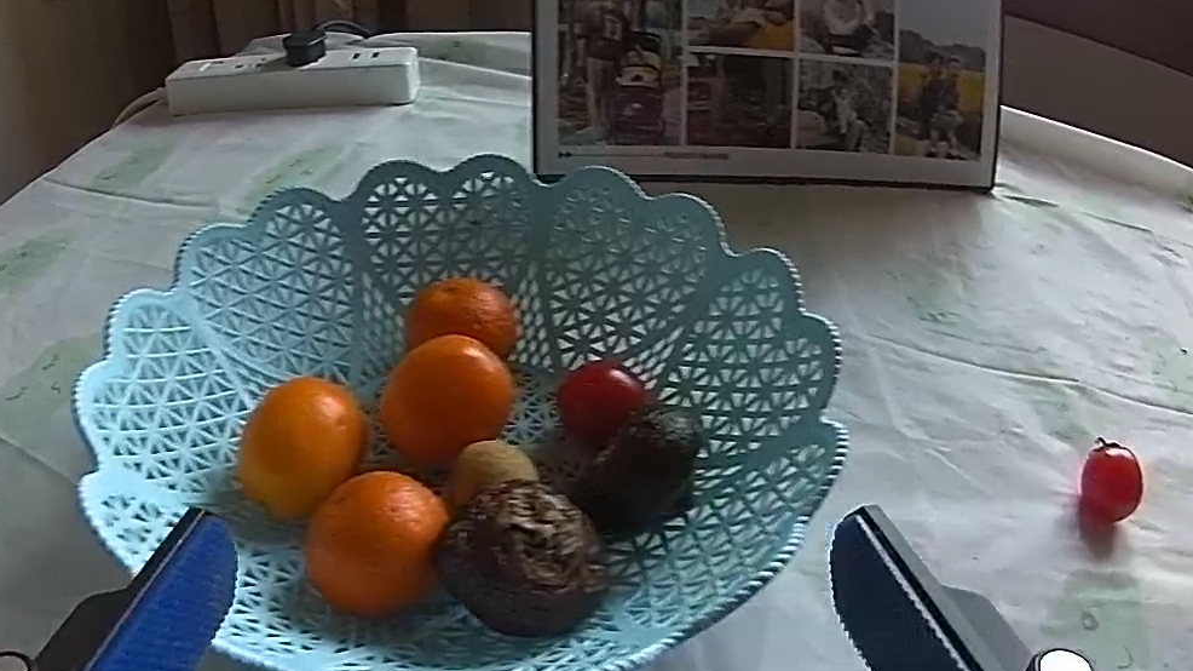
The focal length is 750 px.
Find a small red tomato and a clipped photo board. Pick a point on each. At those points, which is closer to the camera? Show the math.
Small red tomato: pixel (598, 396), depth: about 22.7 cm
Clipped photo board: pixel (692, 52), depth: about 37.6 cm
Comparison: 22.7 < 37.6
Closer to the camera: small red tomato
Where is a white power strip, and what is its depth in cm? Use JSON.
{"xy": [356, 74], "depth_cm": 48.0}
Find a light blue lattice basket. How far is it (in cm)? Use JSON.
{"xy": [632, 276], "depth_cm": 27.2}
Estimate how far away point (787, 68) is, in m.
0.380
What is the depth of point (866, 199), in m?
0.387
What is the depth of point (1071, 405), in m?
0.249
